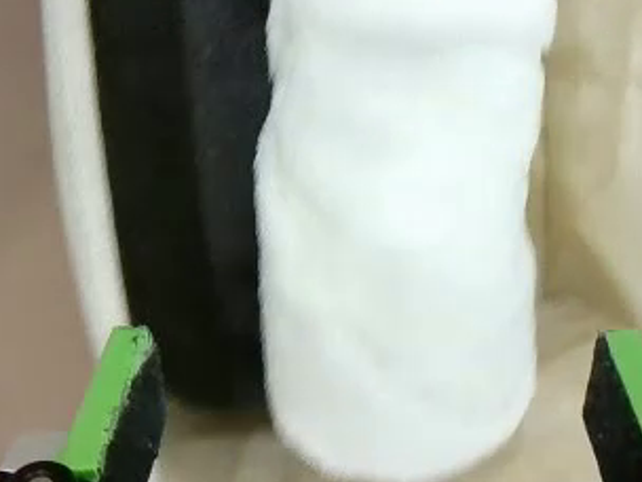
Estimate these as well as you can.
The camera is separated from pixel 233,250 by 24.1 centimetres.
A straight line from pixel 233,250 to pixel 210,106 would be 4.6 centimetres long.
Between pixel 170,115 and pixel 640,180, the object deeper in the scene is pixel 640,180.
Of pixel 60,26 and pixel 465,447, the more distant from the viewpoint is pixel 465,447.
